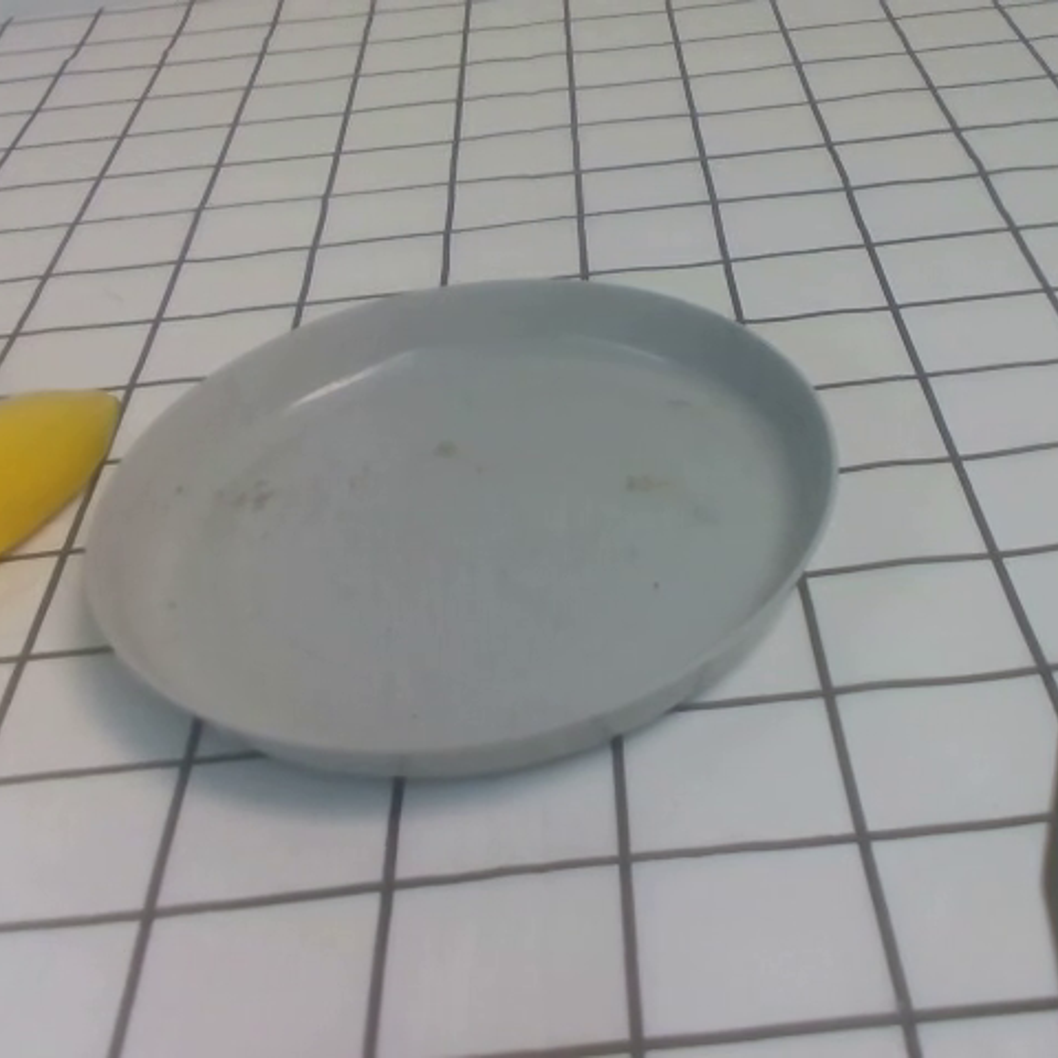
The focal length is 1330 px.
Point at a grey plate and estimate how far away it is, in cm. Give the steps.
Location: (459, 532)
Edges: (84, 591), (835, 472)
Size in pixels = √((835 − 84)² + (591 − 472)²) = 760 px
Actual size ≈ 18.9 cm
Distance from the camera = focal length × actual size ÷ size in pixels = 1330 × 18.9 ÷ 760 = 33.1 cm
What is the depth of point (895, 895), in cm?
26.7
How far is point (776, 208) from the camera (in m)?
0.476
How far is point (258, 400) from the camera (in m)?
0.396
